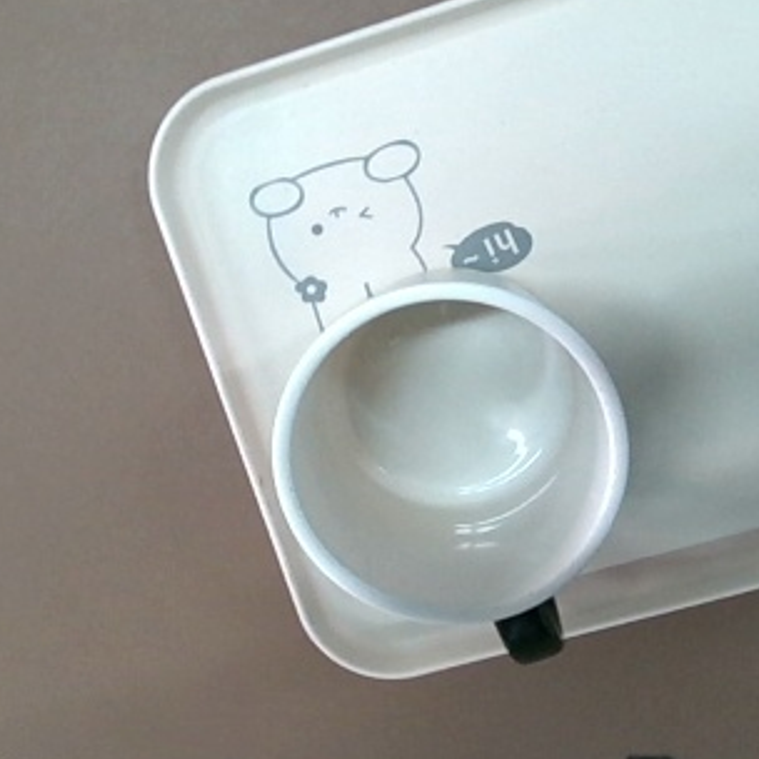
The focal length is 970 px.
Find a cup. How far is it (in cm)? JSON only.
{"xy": [453, 430], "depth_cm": 34.2}
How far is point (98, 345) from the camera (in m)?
0.346
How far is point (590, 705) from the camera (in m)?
0.369
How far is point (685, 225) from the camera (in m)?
0.324
